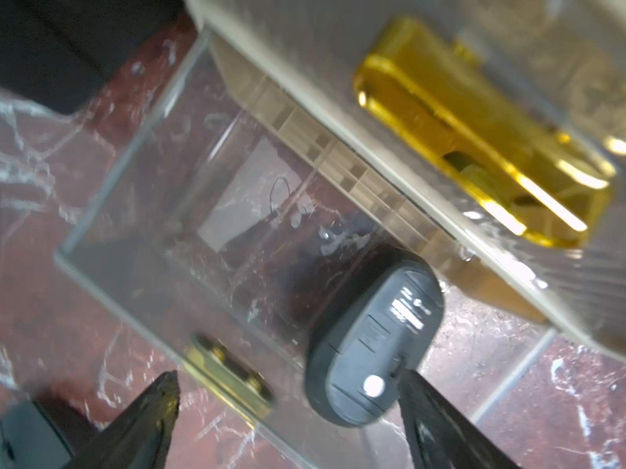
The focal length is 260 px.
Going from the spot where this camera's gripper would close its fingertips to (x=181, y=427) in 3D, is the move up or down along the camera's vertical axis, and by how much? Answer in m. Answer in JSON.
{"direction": "down", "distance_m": 0.077}

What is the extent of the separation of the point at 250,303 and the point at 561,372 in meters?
0.22

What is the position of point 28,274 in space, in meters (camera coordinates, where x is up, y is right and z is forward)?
(-0.027, -0.200, 0.166)

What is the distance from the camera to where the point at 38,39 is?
0.376 ft

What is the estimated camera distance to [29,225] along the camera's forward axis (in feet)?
0.54

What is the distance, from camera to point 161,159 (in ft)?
0.57

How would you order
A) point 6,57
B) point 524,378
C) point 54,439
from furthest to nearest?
1. point 524,378
2. point 54,439
3. point 6,57

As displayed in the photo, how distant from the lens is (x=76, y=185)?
168mm

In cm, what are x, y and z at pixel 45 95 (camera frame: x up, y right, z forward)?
(7.7, -15.7, 14.0)

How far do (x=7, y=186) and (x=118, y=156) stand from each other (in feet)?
0.27

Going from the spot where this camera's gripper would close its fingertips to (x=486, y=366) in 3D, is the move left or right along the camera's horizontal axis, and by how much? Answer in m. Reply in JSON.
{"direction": "right", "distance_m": 0.129}

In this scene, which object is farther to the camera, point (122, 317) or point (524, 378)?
point (524, 378)

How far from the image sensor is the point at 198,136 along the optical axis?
0.17 meters

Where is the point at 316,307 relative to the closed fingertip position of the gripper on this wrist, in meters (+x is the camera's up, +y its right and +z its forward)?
(0.002, 0.011, 0.090)

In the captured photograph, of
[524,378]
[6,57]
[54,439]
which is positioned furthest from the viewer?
[524,378]

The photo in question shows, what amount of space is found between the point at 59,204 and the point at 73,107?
0.06 metres

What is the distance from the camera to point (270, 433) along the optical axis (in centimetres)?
18.0

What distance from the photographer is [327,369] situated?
0.14m

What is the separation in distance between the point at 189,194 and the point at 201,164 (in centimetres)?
2.2

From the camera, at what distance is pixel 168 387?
83 mm

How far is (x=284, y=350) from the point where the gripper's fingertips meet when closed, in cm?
9.3

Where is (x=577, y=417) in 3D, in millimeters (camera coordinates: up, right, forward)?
(-121, 184, 204)

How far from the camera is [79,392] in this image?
171mm

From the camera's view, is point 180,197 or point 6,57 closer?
point 6,57

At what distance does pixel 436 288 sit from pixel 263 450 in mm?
157

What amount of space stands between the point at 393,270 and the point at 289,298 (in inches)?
2.89
